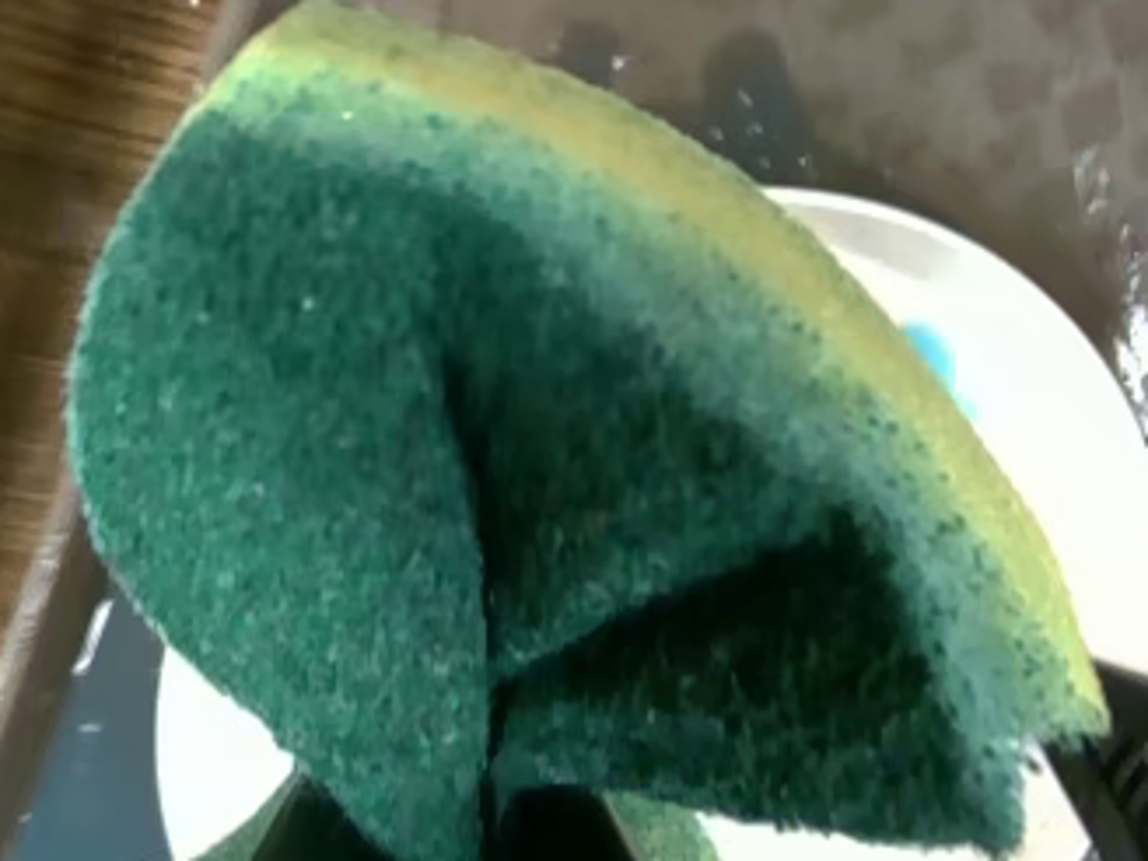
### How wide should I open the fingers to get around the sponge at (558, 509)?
~66 mm

